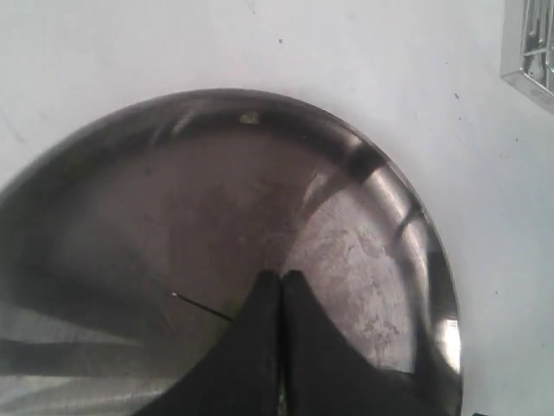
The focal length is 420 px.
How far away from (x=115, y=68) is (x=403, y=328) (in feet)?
0.645

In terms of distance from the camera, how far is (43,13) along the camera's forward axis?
0.537ft

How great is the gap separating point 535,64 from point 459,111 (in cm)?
9.5

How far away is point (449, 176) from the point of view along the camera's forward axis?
0.277 meters

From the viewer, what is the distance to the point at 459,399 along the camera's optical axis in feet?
0.817

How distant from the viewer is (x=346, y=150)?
0.227 meters

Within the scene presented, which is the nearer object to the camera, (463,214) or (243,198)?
(243,198)

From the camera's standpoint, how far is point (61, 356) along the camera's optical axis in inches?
5.98

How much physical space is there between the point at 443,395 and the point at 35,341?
0.692 ft

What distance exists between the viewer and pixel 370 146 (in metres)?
0.232

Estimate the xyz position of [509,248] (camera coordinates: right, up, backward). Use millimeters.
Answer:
(164, -42, -302)

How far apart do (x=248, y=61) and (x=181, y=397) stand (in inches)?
6.75

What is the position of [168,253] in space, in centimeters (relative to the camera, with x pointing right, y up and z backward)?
(-4.4, -2.7, -17.5)

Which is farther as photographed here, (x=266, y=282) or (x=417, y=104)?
(x=417, y=104)

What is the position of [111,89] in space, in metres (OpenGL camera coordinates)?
(-0.066, 0.040, -0.172)

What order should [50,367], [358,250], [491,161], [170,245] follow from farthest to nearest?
[491,161] > [358,250] > [170,245] > [50,367]

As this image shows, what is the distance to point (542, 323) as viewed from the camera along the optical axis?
31.3 centimetres

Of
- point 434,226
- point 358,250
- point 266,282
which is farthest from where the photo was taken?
point 434,226

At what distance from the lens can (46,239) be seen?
15.1cm

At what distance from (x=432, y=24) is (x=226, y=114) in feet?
0.570

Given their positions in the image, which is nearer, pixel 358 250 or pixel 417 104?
pixel 358 250

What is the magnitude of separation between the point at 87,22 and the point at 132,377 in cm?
13.9

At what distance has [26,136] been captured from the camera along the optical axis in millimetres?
154
